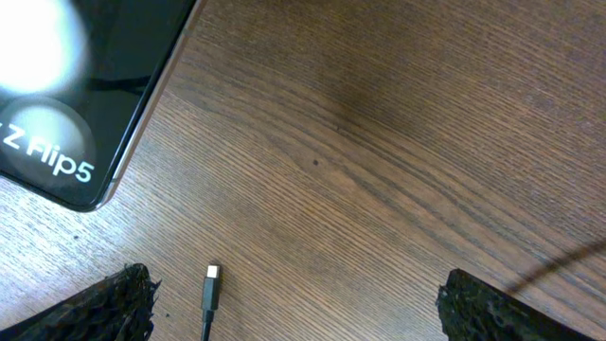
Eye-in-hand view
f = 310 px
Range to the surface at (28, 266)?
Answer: That's 214 mm.
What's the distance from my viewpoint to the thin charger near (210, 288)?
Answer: Estimated at 180 mm.
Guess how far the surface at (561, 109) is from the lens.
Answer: It's roughly 155 mm from the lens.
